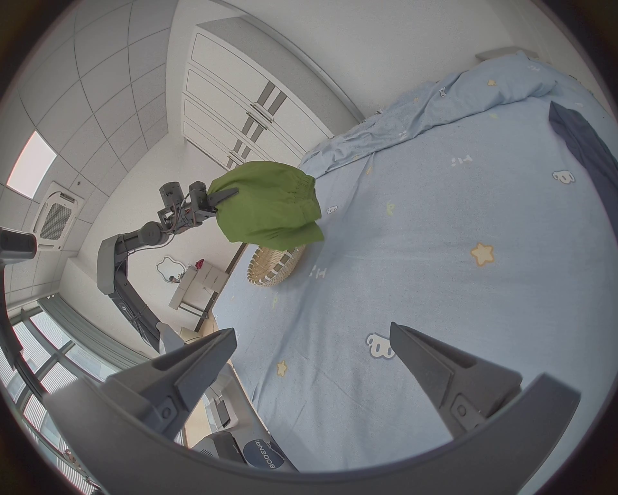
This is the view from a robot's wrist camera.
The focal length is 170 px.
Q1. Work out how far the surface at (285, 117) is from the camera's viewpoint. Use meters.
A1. 1.129 m

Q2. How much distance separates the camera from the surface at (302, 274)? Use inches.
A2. 18.5 in

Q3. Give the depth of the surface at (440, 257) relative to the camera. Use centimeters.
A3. 21.9 cm

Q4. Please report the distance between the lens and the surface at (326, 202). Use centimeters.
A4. 62.5 cm

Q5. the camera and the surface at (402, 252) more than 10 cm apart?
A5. yes

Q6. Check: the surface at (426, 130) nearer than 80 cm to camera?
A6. yes

